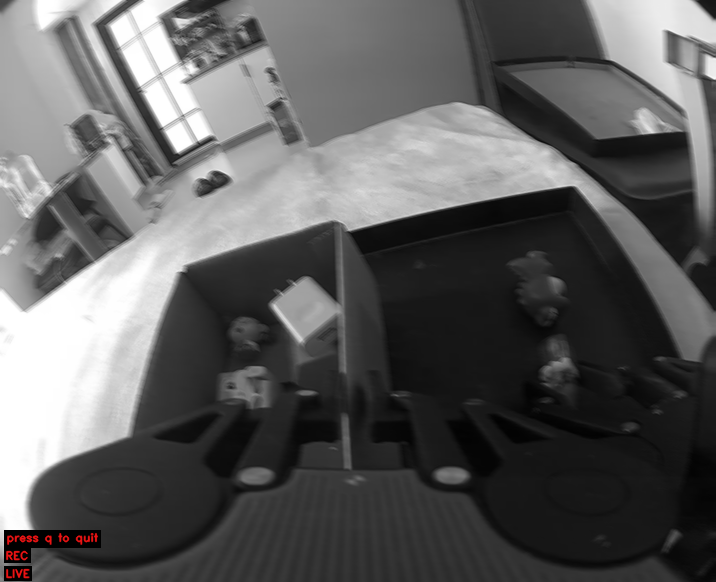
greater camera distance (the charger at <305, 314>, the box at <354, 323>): the charger
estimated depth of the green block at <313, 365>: 22.4 cm
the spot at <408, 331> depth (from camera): 27.8 cm
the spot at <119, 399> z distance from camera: 32.8 cm
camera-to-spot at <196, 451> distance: 6.4 cm
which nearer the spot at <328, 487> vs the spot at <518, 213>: the spot at <328, 487>
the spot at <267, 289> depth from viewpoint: 28.4 cm
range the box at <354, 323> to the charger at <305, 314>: 4.3 cm
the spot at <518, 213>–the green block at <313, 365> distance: 25.7 cm
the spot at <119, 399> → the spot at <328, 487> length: 40.6 cm
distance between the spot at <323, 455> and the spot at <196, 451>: 16.9 cm
